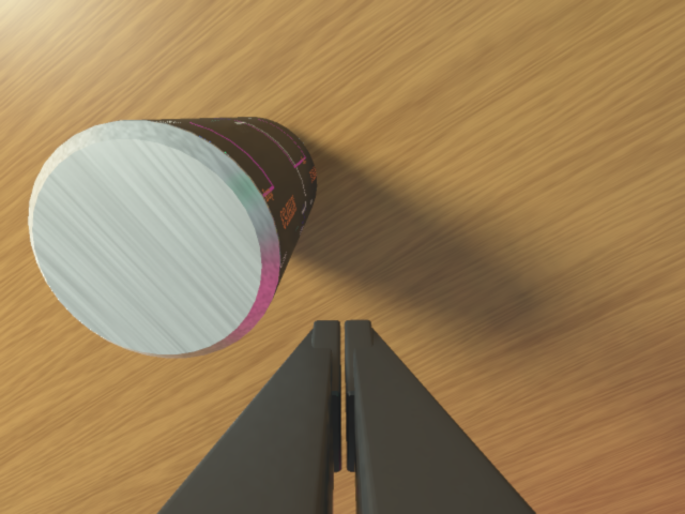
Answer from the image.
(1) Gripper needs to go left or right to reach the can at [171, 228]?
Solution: For the can at [171, 228], it's left.
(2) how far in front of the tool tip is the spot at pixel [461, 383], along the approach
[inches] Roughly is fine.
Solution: Close to 5 inches.
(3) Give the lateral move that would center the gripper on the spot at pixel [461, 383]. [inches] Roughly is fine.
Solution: Estimate: 3 inches to the right.
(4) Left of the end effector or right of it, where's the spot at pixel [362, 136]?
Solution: From what I can see, right.
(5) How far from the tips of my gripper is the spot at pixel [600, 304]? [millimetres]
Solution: Close to 210 millimetres.
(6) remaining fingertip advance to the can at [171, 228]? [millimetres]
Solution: 14 millimetres in the pointing direction.
